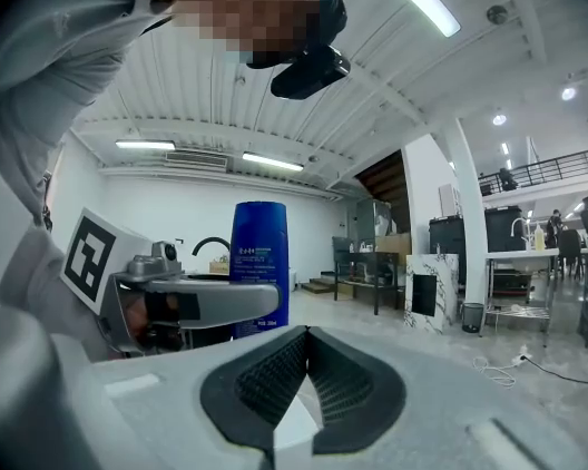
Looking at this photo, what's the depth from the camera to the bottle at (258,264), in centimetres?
14.0
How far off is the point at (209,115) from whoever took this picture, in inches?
87.9
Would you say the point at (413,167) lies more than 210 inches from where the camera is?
no
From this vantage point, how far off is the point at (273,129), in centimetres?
261.7
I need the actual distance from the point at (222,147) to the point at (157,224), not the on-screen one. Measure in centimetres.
221.7
